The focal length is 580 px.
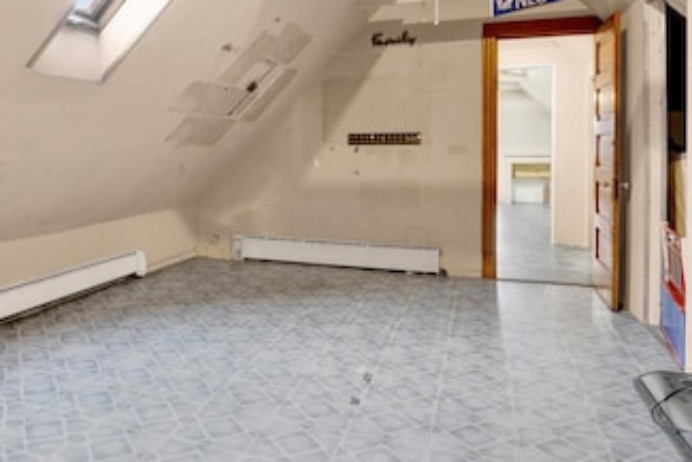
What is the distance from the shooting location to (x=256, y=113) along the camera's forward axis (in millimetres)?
5094

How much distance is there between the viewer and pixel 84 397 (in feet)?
8.84

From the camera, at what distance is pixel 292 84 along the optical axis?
522cm

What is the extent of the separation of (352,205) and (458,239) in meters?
1.00

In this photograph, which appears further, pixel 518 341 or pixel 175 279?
pixel 175 279

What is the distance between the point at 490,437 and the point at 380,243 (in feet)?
10.2

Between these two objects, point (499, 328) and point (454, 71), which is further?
point (454, 71)

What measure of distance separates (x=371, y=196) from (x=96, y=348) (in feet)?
9.87

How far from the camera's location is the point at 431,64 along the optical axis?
530 centimetres

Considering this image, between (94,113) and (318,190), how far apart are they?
2.82 meters

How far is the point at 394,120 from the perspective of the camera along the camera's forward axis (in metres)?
5.44

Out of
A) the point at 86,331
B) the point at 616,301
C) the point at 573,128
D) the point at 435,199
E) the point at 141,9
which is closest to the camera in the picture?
the point at 141,9

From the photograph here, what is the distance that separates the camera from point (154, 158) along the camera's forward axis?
4252 millimetres

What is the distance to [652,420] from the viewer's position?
9.29 ft

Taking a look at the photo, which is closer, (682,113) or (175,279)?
(682,113)

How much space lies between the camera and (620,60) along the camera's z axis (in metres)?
4.51

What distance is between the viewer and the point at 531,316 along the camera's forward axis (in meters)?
4.37

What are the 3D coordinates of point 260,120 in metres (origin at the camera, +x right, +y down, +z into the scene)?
(-0.84, -1.07, 5.38)

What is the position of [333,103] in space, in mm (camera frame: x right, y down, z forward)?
(-149, -1258, 5535)

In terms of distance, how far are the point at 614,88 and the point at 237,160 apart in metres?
3.29

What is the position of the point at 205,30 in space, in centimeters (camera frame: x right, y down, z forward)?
(-85, -121, 326)

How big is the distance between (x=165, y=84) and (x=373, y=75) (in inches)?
97.7

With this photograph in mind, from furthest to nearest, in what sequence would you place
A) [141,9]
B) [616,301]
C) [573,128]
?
[573,128] → [616,301] → [141,9]
